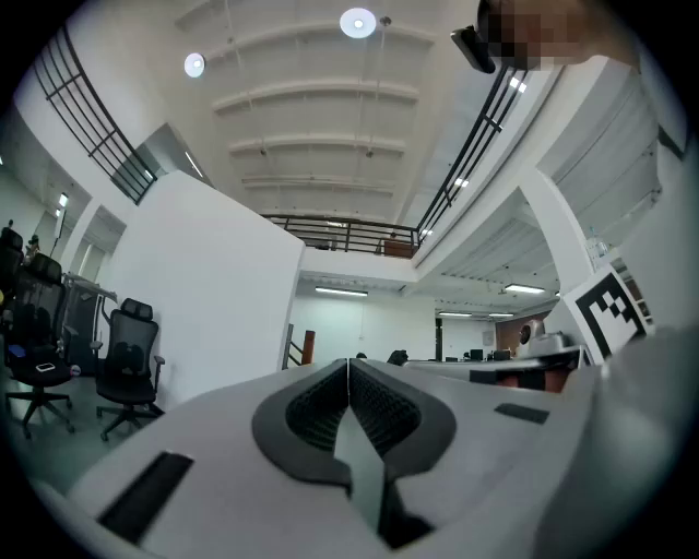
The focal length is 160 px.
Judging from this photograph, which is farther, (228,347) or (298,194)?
(298,194)

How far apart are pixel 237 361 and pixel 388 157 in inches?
245.08

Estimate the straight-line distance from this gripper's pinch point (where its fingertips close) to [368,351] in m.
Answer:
4.141

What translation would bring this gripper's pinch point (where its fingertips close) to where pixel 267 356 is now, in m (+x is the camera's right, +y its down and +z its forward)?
(-0.652, 0.569, 1.049)

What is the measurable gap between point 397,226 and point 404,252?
667 millimetres

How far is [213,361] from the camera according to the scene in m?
1.104

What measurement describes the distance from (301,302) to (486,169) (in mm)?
4421

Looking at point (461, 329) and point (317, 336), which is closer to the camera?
point (317, 336)

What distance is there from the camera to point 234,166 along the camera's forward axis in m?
4.910

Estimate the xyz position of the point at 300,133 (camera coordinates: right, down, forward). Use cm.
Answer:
(-151.0, -464.3, 415.0)

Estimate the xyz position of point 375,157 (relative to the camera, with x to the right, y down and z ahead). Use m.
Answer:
(0.893, -3.992, 4.681)

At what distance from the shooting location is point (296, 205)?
6.850 metres

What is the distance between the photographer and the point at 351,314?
4135 millimetres

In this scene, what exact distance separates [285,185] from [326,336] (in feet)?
18.788

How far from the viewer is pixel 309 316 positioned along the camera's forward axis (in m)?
4.115

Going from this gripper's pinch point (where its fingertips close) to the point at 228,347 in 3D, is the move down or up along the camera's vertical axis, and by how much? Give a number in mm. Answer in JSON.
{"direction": "down", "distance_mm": 540}

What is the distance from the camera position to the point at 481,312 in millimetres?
4950

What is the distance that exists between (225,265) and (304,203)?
242.96 inches

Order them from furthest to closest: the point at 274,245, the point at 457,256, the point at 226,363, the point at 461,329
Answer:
the point at 461,329 → the point at 457,256 → the point at 274,245 → the point at 226,363

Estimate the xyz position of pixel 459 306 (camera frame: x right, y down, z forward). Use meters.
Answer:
(3.879, 0.977, 5.066)

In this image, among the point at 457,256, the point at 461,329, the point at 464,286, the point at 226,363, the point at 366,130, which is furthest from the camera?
the point at 461,329

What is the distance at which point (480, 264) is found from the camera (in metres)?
2.624

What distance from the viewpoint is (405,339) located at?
12.964ft

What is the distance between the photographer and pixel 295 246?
60.71 inches

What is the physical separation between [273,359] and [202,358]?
0.732 metres

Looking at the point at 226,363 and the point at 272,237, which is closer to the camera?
the point at 226,363

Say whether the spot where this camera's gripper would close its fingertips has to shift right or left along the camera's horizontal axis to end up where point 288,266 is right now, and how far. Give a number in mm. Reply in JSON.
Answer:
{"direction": "left", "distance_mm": 552}
